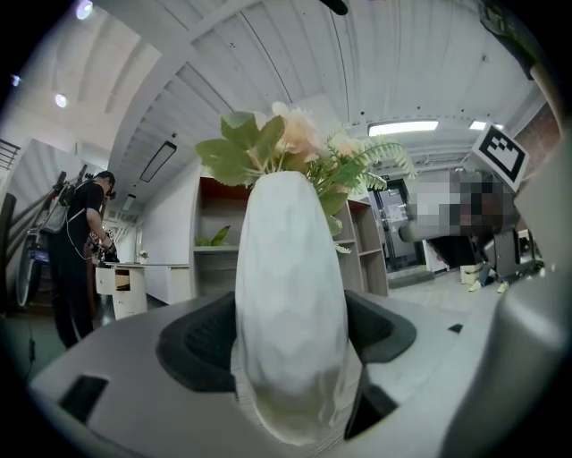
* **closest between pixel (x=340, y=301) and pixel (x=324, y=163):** pixel (x=340, y=301)
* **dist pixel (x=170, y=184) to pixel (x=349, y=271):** 3330 mm
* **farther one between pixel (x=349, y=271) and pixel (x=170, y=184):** pixel (x=170, y=184)
